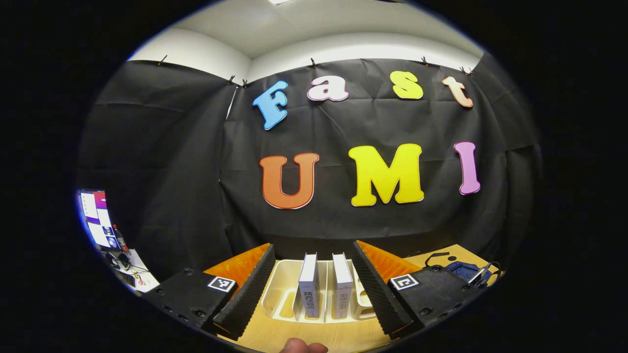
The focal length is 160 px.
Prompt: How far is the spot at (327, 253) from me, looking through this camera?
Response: I'd say 667 mm.

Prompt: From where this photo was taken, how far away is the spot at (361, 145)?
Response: The camera is 630 mm from the spot at (361, 145).

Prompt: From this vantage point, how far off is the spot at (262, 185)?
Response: Maybe 756 mm.

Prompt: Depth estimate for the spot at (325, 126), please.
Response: It's 693 mm away.

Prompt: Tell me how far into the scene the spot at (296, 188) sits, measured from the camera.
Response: It's 713 mm away.

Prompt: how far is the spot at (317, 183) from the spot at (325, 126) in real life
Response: Approximately 304 mm.

